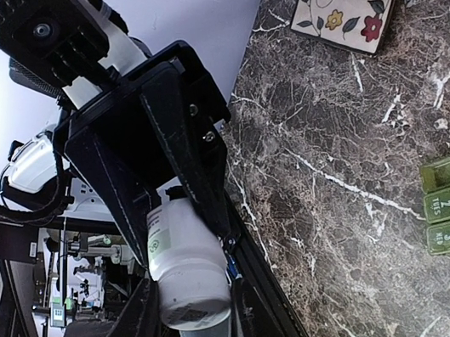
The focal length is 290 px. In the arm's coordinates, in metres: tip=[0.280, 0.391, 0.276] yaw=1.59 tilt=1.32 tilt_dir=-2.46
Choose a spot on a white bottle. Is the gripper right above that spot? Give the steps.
White bottle: pixel (187, 261)
Going straight down, the gripper lands at: (194, 291)
Error right in the image ≈ 0.004 m
Error up in the image ≈ 0.011 m
Image right, in the arm's axes = (cos(yaw), sin(yaw)) = (cos(1.59), sin(1.59)) = (-0.019, 1.000)
Image up, in the arm's axes = (-sin(yaw), cos(yaw)) = (-1.000, -0.019)
Move = error right * image right + error up * image up = 0.004 * (-0.019, 1.000) + 0.011 * (-1.000, -0.019) = (-0.011, 0.004) m
Target = tip + move = (0.280, 0.391) + (-0.011, 0.004) = (0.269, 0.395) m
Distance to move = sqrt((-0.011)^2 + 0.004^2) = 0.012 m
Lined up (within 0.02 m)? 0.012 < 0.02, so yes
